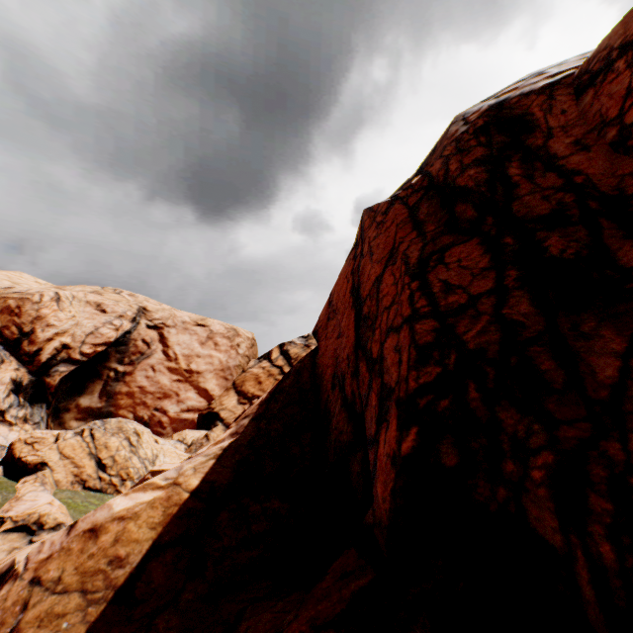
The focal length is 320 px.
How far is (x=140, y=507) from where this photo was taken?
887cm

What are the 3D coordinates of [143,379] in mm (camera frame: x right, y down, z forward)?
(-19256, 7007, 35312)

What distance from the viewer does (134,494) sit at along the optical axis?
9.27 metres

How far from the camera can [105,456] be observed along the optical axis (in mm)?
22109

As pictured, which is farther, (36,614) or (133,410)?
(133,410)

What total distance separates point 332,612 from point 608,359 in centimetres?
545

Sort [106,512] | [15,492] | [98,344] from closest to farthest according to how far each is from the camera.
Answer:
[106,512], [15,492], [98,344]

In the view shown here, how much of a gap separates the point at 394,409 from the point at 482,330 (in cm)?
211

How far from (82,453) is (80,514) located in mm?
5318

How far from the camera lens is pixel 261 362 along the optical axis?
137 ft

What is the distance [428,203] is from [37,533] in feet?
69.5

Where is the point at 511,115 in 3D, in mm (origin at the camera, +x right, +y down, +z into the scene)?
(5019, -5172, 8133)

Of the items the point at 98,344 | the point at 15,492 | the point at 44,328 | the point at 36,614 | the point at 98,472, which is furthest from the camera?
the point at 98,344

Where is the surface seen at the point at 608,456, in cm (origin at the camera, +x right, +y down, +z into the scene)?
(344, 165, 373)

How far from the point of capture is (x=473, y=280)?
239 inches

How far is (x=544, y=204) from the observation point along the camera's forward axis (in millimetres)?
6195

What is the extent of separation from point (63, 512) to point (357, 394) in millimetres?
17182

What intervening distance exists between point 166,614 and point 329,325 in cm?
949

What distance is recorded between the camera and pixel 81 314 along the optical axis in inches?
1304

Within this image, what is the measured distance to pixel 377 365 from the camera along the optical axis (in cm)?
757

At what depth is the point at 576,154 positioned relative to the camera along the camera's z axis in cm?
646

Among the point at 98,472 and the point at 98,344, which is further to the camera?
the point at 98,344

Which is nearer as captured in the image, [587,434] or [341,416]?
[587,434]
